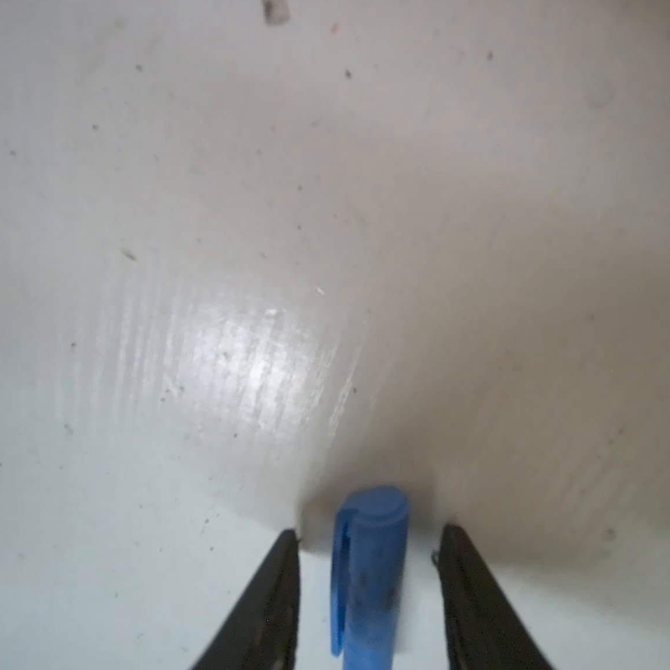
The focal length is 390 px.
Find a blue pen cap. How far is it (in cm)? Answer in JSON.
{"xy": [370, 524], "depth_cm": 8.7}
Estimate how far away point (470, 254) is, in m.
0.074
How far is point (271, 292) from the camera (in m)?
0.080
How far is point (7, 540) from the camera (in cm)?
10.8
